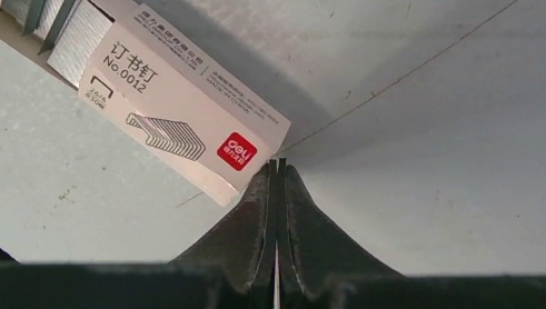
Checking: how far is the spot at (346, 146) from my camera right now? [cm]
About 14.7 centimetres
The box at (175, 112) is how far from the camera? [cm]
About 12.6 centimetres
Tell me the distance from the viewpoint to the spot at (542, 266). [cm]
About 15.8 centimetres
What distance is the spot at (21, 163) from the camera at? [cm]
About 18.2 centimetres
I'd like to know which is nearer the camera: the spot at (344, 208) or the spot at (102, 35).
The spot at (102, 35)
Quick sanity check: the spot at (361, 165) more than 30 centimetres out from the camera?
Nope
Depth estimate for the spot at (517, 223), please. [cm]
About 15.0 centimetres
